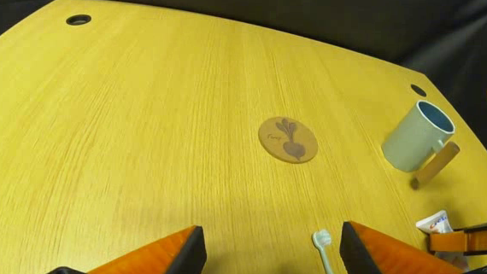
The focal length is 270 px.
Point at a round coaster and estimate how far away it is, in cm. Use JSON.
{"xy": [289, 141], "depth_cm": 36.1}
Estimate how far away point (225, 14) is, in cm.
59.8
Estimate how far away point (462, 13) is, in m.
0.684
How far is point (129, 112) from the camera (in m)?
0.302
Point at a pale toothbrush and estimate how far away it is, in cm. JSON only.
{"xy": [323, 239], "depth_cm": 25.1}
